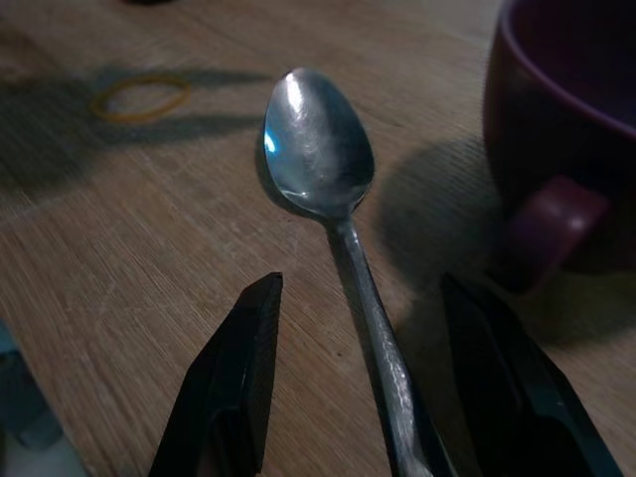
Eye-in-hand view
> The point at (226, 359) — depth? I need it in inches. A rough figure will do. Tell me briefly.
The estimated depth of the point at (226, 359) from the camera is 3 inches.
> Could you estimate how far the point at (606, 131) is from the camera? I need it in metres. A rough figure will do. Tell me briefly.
The camera is separated from the point at (606, 131) by 0.08 metres.
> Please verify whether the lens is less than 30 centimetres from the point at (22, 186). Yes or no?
Yes
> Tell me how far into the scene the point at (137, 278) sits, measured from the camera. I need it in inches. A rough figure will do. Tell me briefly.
The estimated depth of the point at (137, 278) from the camera is 5 inches.
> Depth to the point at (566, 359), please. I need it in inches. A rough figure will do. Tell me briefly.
The camera is separated from the point at (566, 359) by 4 inches.
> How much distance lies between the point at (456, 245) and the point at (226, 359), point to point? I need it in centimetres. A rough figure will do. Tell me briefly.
distance from the point at (456, 245) to the point at (226, 359) is roughly 9 centimetres
